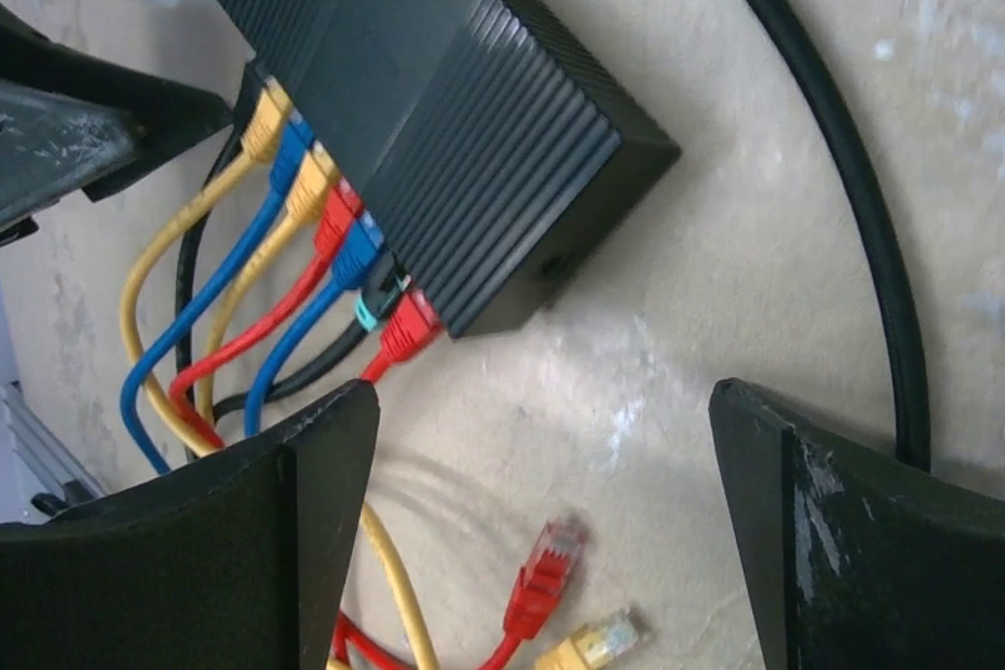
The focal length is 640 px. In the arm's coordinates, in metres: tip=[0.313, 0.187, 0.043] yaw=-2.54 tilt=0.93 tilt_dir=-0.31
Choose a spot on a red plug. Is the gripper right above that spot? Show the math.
Red plug: at (563, 537)
Where the gripper would land: (620, 409)
Error right in the picture ≈ -0.017 m
Error up in the picture ≈ -0.041 m
Picture right, in the arm's axes = (cos(yaw), sin(yaw)) = (cos(-2.54), sin(-2.54)) = (-0.824, -0.566)
Picture up, in the arm's axes = (-sin(yaw), cos(yaw)) = (0.566, -0.824)
Move = error right × picture right + error up × picture up = -0.017 × (-0.824, -0.566) + (-0.041) × (0.566, -0.824) = (-0.009, 0.043) m
New position = tip + move = (0.313, 0.187) + (-0.009, 0.043) = (0.304, 0.230) m
Distance to move = √((-0.009)² + 0.043²) = 0.044 m
Lined up (within 0.02 m)? 0.044 ≥ 0.02, so no
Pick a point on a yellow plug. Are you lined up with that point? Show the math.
Yellow plug: at (602, 641)
Where the gripper would land: (620, 409)
Error right in the picture ≈ -0.005 m
Error up in the picture ≈ -0.069 m
Picture right, in the arm's axes = (cos(yaw), sin(yaw)) = (cos(-2.54), sin(-2.54)) = (-0.824, -0.566)
Picture up, in the arm's axes = (-sin(yaw), cos(yaw)) = (0.566, -0.824)
Move = error right × picture right + error up × picture up = -0.005 × (-0.824, -0.566) + (-0.069) × (0.566, -0.824) = (-0.035, 0.060) m
New position = tip + move = (0.313, 0.187) + (-0.035, 0.060) = (0.278, 0.247) m
Distance to move = √((-0.035)² + 0.060²) = 0.069 m
Lined up (within 0.02 m)? 0.069 ≥ 0.02, so no
